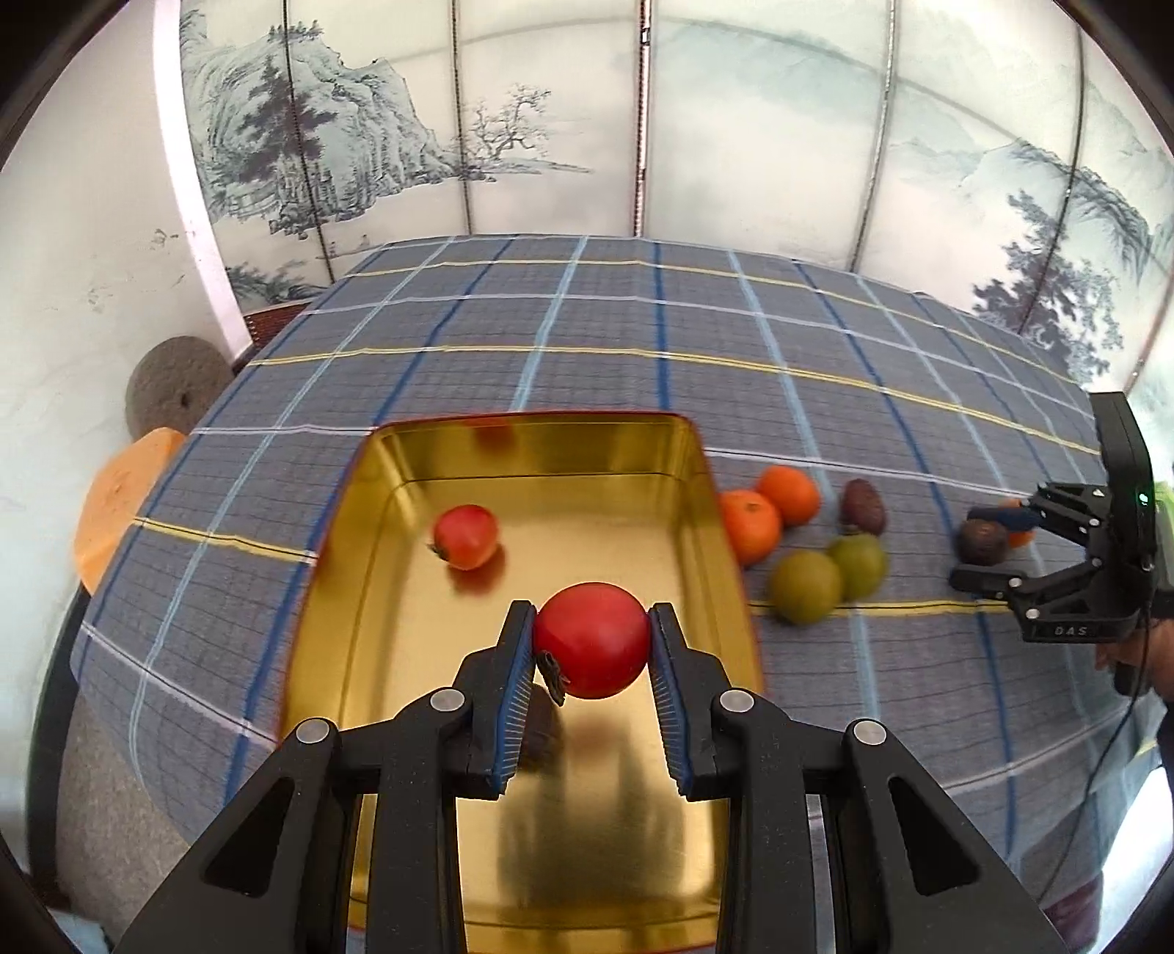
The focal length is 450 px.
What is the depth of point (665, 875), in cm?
13.1
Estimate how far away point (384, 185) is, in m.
0.915
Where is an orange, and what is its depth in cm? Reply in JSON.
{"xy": [752, 521], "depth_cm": 21.0}
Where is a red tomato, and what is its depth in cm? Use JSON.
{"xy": [593, 627], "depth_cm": 10.1}
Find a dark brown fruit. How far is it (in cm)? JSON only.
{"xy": [862, 508], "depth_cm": 22.4}
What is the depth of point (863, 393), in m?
0.336
